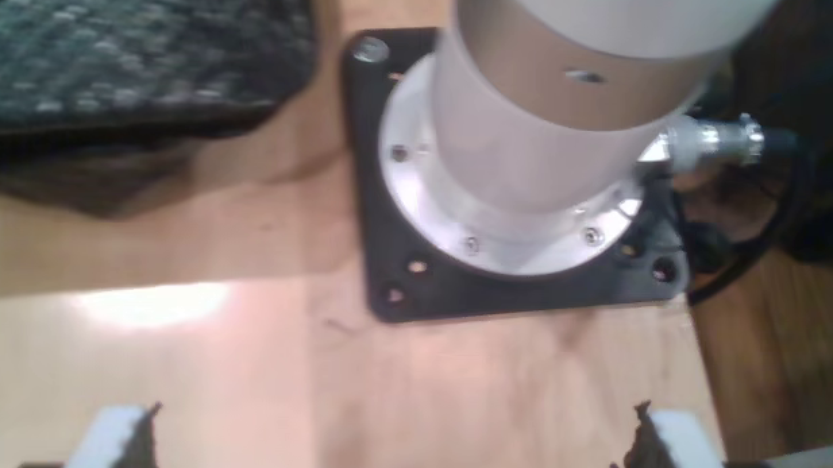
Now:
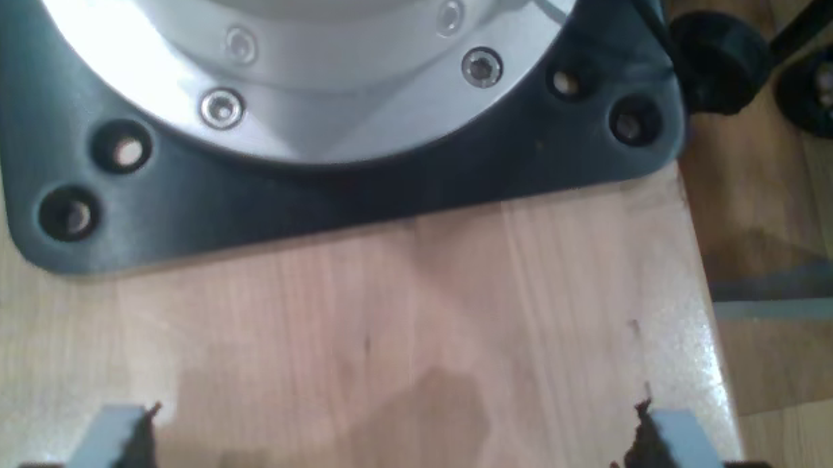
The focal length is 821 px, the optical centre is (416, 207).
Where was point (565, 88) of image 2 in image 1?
[628, 252]
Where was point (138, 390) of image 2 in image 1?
[414, 386]
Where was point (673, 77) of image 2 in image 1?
[682, 251]
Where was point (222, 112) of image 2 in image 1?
[470, 247]
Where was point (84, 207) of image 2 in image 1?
[395, 291]
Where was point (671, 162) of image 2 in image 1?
[681, 292]
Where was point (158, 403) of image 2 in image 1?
[426, 392]
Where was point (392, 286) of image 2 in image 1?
[541, 344]
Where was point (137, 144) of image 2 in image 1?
[424, 263]
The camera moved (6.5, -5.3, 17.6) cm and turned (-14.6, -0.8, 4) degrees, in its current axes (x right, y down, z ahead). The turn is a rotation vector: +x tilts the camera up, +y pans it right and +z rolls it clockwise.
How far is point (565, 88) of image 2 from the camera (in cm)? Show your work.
Match in image 1: (628, 252)
Lens distortion: small
Without the rotation = (628, 252) rotated by (14.6, 0.8, -4) degrees = (640, 25)
Parallax in x = 640 - 565 = 75 px
Pixels from centre = 640 - 416 = 224 px
Depth = (focal length * move right - pixels from centre * move ahead) / parallax = (821 * 6.5 - 224 * 17.6) / 75 = (5336.5 - 3942.4) / 75 = 1394.1 / 75 = 18.6 cm
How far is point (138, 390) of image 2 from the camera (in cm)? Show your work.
Match in image 1: (414, 386)
Lens distortion: small
Without the rotation = (414, 386) rotated by (14.6, 0.8, -4) degrees = (430, 174)
Parallax in x = 430 - 138 = 292 px
Pixels from centre = 430 - 416 = 14 px
Depth = (focal length * move right - pixels from centre * move ahead) / parallax = (821 * 6.5 - 14 * 17.6) / 292 = (5336.5 - 246.4) / 292 = 5090.1 / 292 = 17.4 cm
